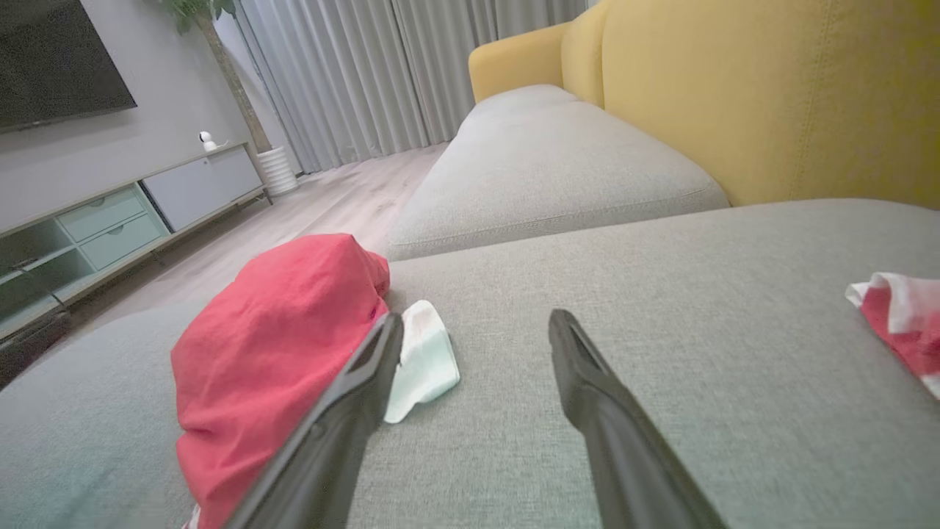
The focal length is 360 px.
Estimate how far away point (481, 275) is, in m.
0.335
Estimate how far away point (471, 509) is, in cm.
16.0
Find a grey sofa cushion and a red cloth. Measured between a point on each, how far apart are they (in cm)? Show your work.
Grey sofa cushion: pixel (546, 170), depth: about 62.7 cm
Red cloth: pixel (266, 346), depth: about 20.8 cm
Difference in the image plane: about 35.1 cm
Depth difference = 62.7 - 20.8 = 41.9 cm
Distance = sqrt(difference in the image plane^2 + depth difference^2) = sqrt(35.1^2 + 41.9^2) = 54.7 cm
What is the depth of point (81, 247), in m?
1.598
